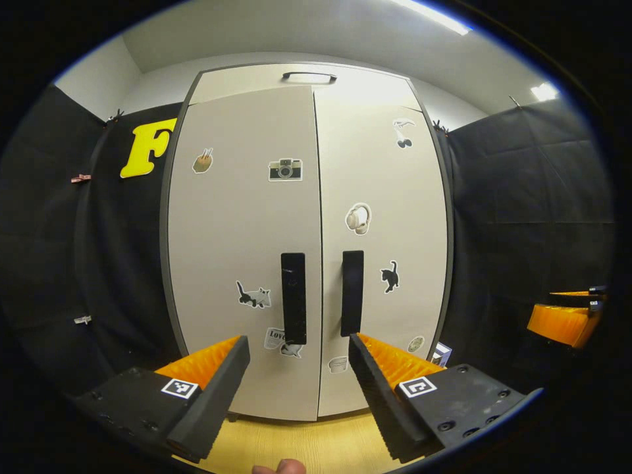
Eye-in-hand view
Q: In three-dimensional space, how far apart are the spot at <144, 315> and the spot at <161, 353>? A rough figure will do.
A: 9 in
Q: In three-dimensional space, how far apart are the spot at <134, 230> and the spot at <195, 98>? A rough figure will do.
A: 25 in
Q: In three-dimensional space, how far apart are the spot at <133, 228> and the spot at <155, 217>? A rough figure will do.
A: 5 in
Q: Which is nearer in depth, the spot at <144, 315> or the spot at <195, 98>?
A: the spot at <195, 98>
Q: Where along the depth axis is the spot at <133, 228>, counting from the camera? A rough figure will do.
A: 24 in
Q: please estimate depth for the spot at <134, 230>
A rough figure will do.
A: 24 in
